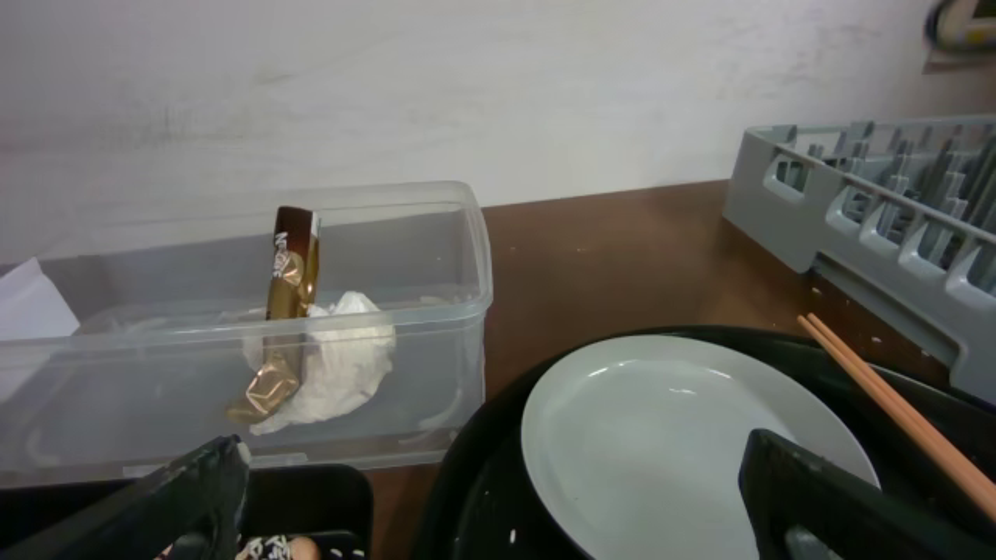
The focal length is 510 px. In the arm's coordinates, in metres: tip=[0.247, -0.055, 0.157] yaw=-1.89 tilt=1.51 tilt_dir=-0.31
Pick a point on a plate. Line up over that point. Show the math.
Plate: at (648, 405)
Where the gripper would land: below the image
Gap right in the image ~ 0.095 m
Gap up in the image ~ 0.182 m
Image right, in the arm's axes = (cos(yaw), sin(yaw)) = (cos(-1.89), sin(-1.89)) = (-0.314, -0.949)
Image up, in the arm's axes = (-sin(yaw), cos(yaw)) = (0.949, -0.314)
Move = gap right * image right + gap up * image up = 0.095 * (-0.314, -0.949) + 0.182 * (0.949, -0.314) = (0.143, -0.147) m
New position = tip + move = (0.247, -0.055) + (0.143, -0.147) = (0.390, -0.202) m
Distance to move = sqrt(0.143**2 + (-0.147)**2) = 0.205 m
Lined up already (within 0.02 m)? 0.205 >= 0.02, so no
